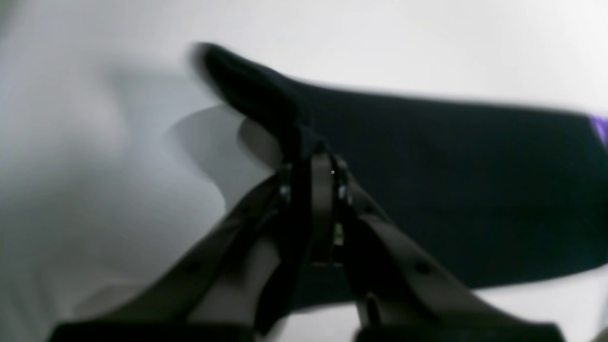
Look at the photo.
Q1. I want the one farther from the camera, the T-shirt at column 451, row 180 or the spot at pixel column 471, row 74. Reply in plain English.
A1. Between the spot at pixel column 471, row 74 and the T-shirt at column 451, row 180, the one that lies farther from the camera is the spot at pixel column 471, row 74.

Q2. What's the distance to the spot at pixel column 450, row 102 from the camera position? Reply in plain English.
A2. Measured from the camera, the spot at pixel column 450, row 102 is 0.211 metres away.

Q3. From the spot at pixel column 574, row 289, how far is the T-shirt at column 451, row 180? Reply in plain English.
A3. Measured in 3D, the distance from the spot at pixel column 574, row 289 to the T-shirt at column 451, row 180 is 0.144 metres.

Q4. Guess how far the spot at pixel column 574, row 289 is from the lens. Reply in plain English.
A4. Relative to the camera, the spot at pixel column 574, row 289 sits at a depth of 0.208 metres.

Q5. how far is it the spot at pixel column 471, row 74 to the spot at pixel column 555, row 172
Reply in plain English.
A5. The vector from the spot at pixel column 471, row 74 to the spot at pixel column 555, row 172 has a length of 0.107 metres.

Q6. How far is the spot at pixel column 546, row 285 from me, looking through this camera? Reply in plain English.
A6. In camera coordinates, the spot at pixel column 546, row 285 has a depth of 0.199 metres.

